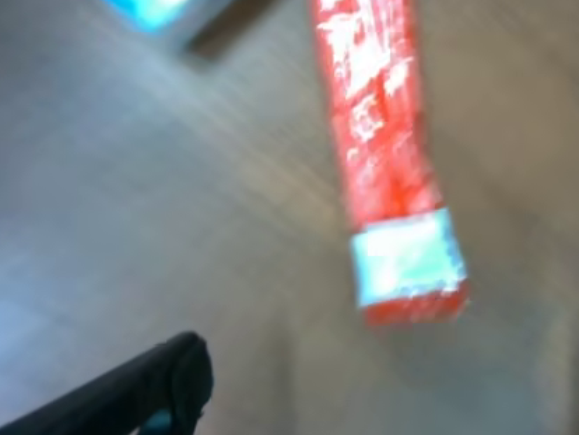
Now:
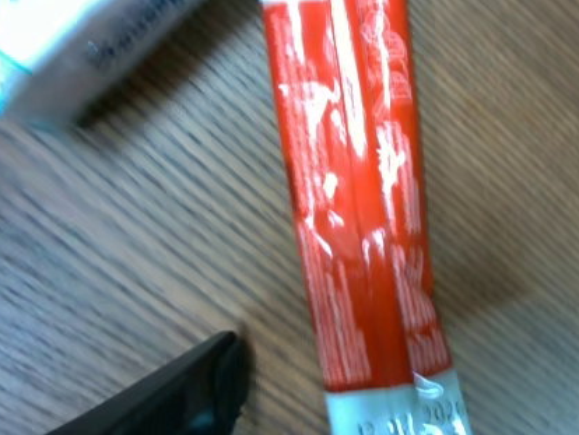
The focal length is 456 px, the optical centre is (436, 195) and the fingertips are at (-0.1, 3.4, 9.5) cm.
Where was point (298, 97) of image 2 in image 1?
[331, 31]
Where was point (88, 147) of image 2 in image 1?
[187, 67]
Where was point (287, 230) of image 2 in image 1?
[321, 126]
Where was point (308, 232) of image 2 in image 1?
[339, 124]
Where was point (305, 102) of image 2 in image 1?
[335, 37]
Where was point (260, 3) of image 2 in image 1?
out of view
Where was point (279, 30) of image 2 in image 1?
out of view
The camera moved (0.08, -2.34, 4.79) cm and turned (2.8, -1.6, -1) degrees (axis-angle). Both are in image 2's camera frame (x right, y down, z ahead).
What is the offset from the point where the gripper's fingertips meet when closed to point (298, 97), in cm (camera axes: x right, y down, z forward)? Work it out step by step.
In image 1: (331, 31)
Lens distortion: small
Without the rotation = (331, 31) rotated by (-2.8, 1.6, 1) degrees = (349, 55)
Shift in x = 349 - 298 = 51 px
Pixels from centre = 349 - 436 = -87 px
Depth = (focal length · move right - pixels from centre · move ahead) / shift = (456 · 0.08 - (-87) · 4.79) / 51 = (36.48 - (-416.73)) / 51 = 453.21 / 51 = 8.9 cm
Right of the camera = (x - centre x) · depth / focal length = (298 - 436) · 8.9 / 456 = -2.7 cm
Down from the camera = (y - centre y) · depth / focal length = (97 - 195) · 8.9 / 456 = -1.9 cm
From the fingertips = (right, down, depth) - fingertips = (-2.7, -1.9, 8.9) - (-0.1, 3.4, 9.5) = (-2.6, -5.3, -0.6) cm
Between the fingers? no
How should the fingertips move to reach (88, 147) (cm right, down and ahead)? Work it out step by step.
In image 1: (187, 67)
Lens distortion: small
Without the rotation = (187, 67) rotated by (-2.8, 1.6, 1) degrees = (208, 88)
Shift in x = 208 - 88 = 120 px
Pixels from centre = 208 - 436 = -228 px
Depth = (focal length · move right - pixels from centre · move ahead) / shift = (456 · 0.08 - (-228) · 4.79) / 120 = (36.48 - (-1092.12)) / 120 = 1128.6 / 120 = 9.4 cm
Right of the camera = (x - centre x) · depth / focal length = (88 - 436) · 9.4 / 456 = -7.2 cm
Down from the camera = (y - centre y) · depth / focal length = (147 - 195) · 9.4 / 456 = -1.0 cm
From the fingertips = (right, down, depth) - fingertips = (-7.2, -1.0, 9.4) - (-0.1, 3.4, 9.5) = (-7.1, -4.4, -0.1) cm
Between the fingers? no
